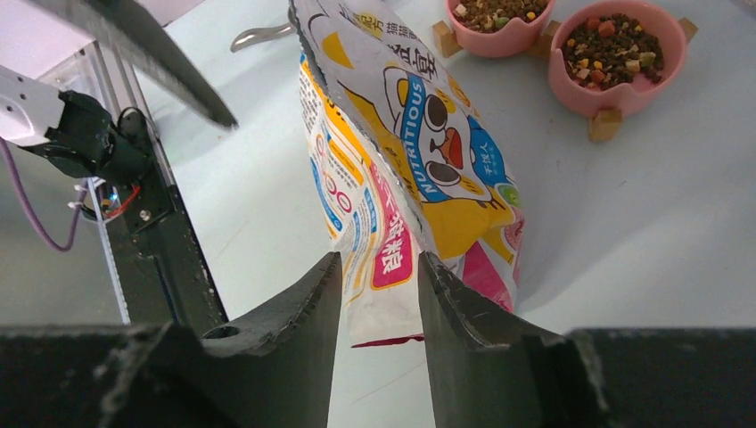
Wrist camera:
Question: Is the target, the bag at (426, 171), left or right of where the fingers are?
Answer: Right.

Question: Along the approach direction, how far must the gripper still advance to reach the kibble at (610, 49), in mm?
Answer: ~326 mm.

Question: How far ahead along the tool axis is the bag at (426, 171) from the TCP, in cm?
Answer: ~10.2 cm.

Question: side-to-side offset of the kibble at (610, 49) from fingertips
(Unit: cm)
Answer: 25.2 cm to the right.

